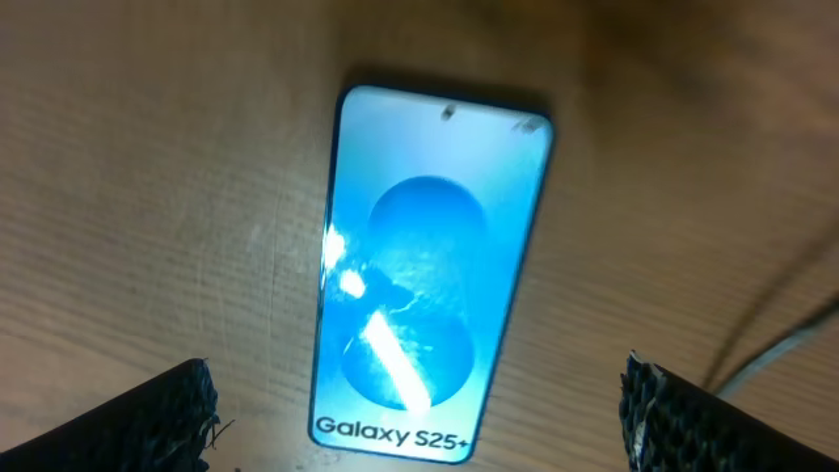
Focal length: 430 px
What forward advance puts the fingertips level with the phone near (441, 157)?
7.1 centimetres.
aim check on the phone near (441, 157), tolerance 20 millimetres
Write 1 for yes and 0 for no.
0
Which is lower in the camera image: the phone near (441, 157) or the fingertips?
The fingertips.
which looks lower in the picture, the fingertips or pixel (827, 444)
Pixel (827, 444).
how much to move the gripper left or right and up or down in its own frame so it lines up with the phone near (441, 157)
Right 0.7 centimetres, then up 3.2 centimetres.
